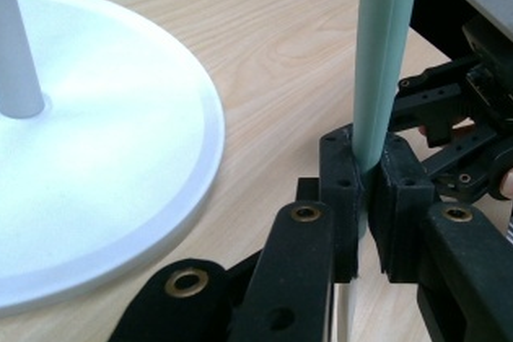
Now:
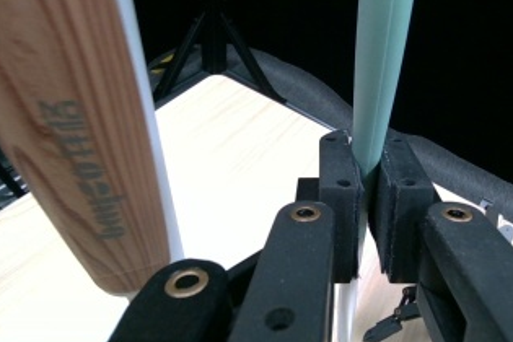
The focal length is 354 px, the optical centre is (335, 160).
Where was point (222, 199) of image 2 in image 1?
out of view
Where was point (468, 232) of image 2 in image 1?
on the gripper
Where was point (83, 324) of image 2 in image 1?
out of view
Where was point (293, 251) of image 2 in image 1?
on the gripper
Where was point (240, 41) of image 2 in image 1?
out of view
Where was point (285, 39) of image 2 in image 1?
out of view
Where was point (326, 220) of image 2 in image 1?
on the gripper
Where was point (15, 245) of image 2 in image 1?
out of view
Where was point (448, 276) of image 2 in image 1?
on the gripper
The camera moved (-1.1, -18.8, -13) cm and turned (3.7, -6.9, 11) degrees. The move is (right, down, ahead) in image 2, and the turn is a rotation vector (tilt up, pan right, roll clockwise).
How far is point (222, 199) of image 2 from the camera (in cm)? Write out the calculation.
In image 1: out of view, so can't triangulate
Estimated depth ≈ 47.5 cm
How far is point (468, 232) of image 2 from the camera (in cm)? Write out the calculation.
In image 1: it moves with the camera, so can't triangulate
Estimated depth ≈ 7.0 cm
